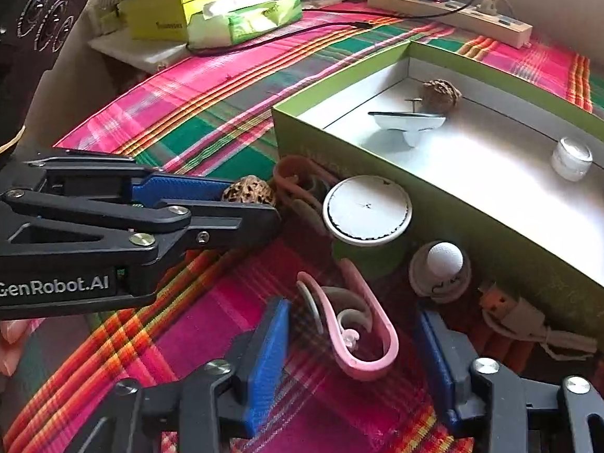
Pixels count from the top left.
Q1. If the photo were rotated 180 degrees, would the walnut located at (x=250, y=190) be to the left or right of the pink clip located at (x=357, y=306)?
A1. Right

Q2. If the walnut should be pushed toward the pink clip, do the fingers go on its right or left side in the camera image?
A2. Left

Q3. If this image loads line by line from the top down, which of the walnut or the pink clip appears on screen first?
A3. The walnut

Q4. Taking the top-left corner as the origin, which would have the maximum y pixel coordinate, the walnut or the pink clip?
A4. The pink clip

